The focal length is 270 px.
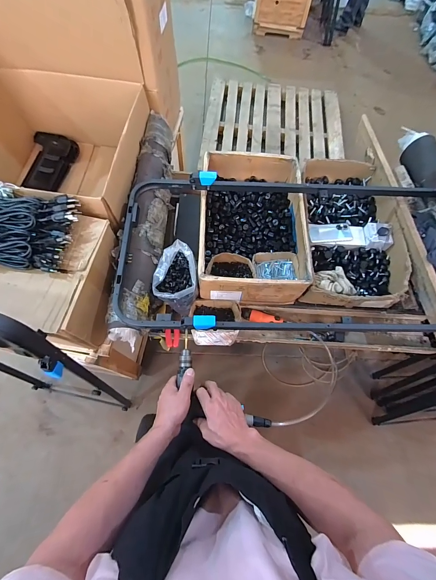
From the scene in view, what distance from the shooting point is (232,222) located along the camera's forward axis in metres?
1.016

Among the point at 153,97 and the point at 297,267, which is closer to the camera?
the point at 297,267

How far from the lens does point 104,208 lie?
80.1cm

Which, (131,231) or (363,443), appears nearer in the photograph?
(131,231)

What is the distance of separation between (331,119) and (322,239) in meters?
1.871

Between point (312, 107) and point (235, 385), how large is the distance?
7.778 feet

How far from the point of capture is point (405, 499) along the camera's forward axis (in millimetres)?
1338

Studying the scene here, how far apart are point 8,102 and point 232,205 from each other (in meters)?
0.942

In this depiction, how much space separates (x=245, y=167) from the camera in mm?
1041

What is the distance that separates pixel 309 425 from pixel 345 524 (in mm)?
1125

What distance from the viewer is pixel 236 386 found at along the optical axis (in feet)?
4.529

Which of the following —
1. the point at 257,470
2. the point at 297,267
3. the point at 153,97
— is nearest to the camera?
the point at 257,470

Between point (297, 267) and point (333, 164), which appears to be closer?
point (297, 267)

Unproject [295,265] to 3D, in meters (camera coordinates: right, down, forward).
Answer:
(0.270, -0.086, 0.928)

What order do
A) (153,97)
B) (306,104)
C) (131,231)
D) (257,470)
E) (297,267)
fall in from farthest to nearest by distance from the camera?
1. (306,104)
2. (153,97)
3. (297,267)
4. (131,231)
5. (257,470)

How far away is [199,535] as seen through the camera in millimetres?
324

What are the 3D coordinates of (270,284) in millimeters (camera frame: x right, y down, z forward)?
(157, -17, 795)

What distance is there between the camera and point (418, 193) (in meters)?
0.941

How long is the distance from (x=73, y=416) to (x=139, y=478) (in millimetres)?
1196

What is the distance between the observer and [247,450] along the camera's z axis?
1.683 ft

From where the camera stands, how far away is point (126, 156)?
0.888m

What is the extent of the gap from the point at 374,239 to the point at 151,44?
3.237 ft

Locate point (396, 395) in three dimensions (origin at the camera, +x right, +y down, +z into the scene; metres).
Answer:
(0.868, 0.511, 1.279)
